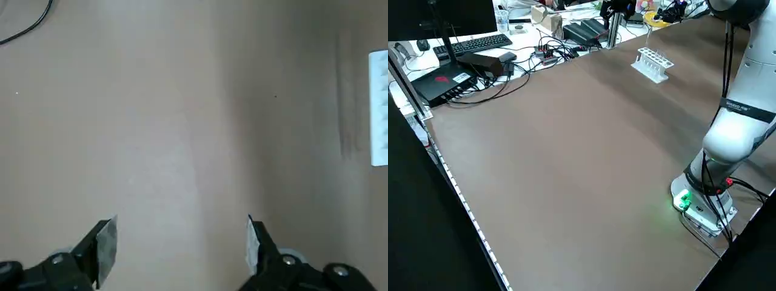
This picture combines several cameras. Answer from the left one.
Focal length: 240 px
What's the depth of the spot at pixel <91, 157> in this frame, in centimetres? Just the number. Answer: 50.9
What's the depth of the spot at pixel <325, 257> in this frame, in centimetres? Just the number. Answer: 50.1
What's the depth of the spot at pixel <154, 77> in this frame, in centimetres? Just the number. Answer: 47.5
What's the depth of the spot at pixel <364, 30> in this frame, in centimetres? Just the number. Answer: 43.5
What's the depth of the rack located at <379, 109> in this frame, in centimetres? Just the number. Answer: 45.2
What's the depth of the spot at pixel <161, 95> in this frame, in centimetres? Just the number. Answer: 47.9
